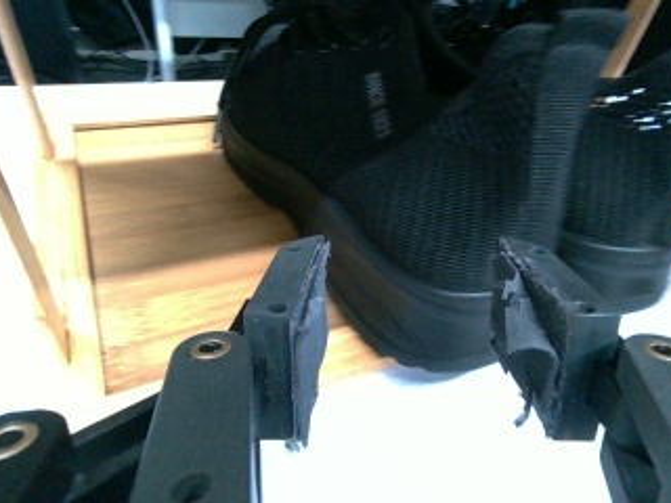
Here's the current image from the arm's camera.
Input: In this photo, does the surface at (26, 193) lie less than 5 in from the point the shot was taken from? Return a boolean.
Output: False
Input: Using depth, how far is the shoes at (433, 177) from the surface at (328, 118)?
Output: Around 3.0 in.
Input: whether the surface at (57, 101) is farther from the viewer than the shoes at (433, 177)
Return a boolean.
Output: True
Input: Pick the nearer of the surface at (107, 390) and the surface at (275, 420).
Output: Should be the surface at (275, 420).
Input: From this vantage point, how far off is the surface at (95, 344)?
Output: I'd estimate 6.9 in.
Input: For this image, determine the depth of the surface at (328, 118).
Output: That's 8.2 in.
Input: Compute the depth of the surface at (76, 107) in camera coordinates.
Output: The surface at (76, 107) sits about 12.1 in away.
